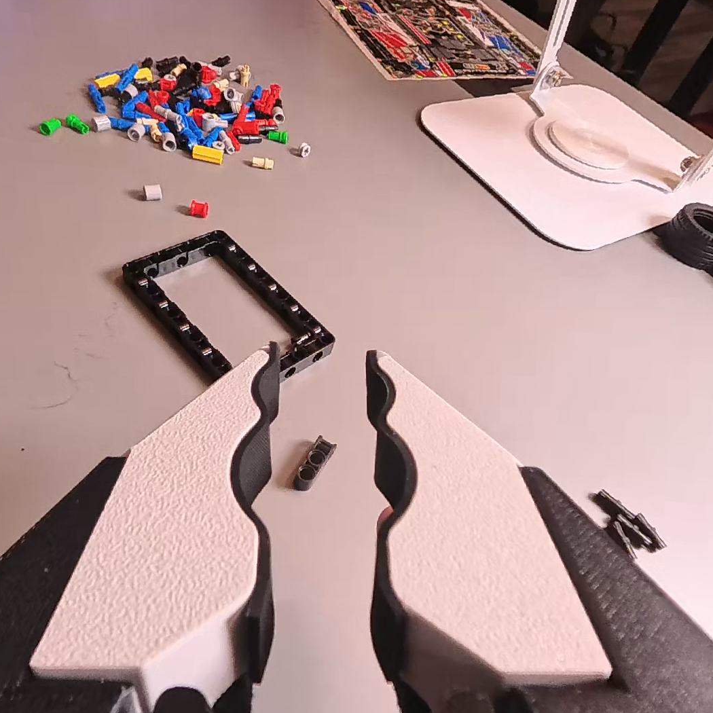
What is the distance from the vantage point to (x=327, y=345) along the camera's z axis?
24.5 centimetres

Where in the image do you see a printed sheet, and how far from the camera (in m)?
(431, 31), 0.536 m

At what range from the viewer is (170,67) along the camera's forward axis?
1.230ft

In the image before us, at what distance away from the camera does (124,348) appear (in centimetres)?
22.7

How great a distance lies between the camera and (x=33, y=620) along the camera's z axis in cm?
6.3

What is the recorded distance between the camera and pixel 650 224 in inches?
15.51

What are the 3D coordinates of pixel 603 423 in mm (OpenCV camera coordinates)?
(117, 34, 266)

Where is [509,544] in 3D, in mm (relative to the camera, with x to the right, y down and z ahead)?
(22, 28, 78)

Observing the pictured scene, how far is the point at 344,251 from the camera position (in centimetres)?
30.3

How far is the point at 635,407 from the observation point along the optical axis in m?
0.278

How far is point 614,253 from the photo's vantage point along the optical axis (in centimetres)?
36.6

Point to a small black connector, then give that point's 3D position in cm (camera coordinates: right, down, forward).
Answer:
[314,462], at (-1.7, 4.3, 20.9)
